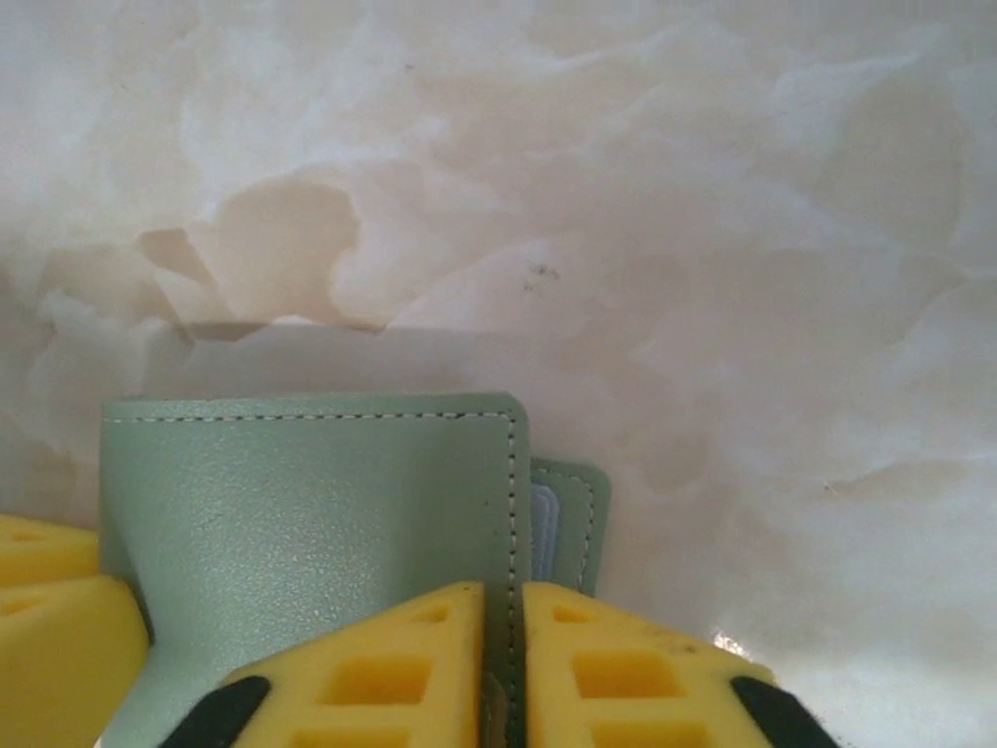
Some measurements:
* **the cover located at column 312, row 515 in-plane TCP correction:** Left: 0.029m, then up: 0.013m
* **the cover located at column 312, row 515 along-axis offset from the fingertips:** 0.007m
